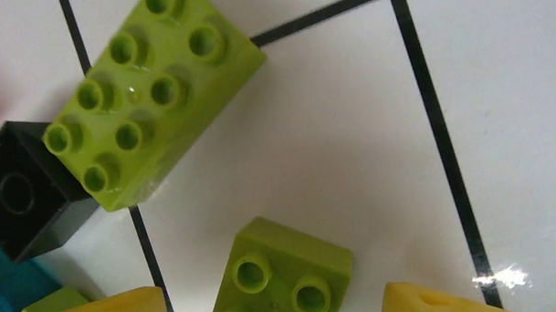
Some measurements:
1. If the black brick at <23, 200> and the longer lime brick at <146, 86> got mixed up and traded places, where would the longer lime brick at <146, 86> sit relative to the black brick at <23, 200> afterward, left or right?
left
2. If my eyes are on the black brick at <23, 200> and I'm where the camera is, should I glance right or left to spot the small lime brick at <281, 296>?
right
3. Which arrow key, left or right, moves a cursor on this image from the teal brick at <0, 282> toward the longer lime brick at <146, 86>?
right
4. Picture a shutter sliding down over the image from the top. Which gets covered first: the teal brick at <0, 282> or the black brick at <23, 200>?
the black brick
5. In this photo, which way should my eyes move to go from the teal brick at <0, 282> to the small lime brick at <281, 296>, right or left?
right
